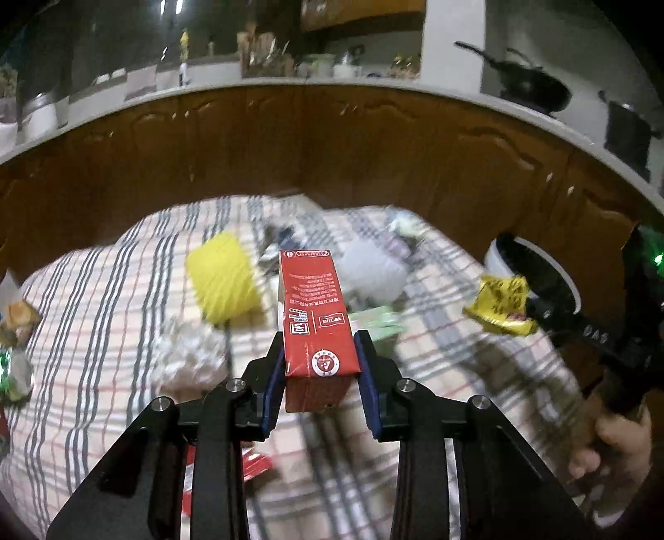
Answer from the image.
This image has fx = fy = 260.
Tell me the x, y and z of the yellow wrapper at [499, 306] as seen from the camera, in cm, with x forward, y right, z up.
(17.2, 14.6, -2.7)
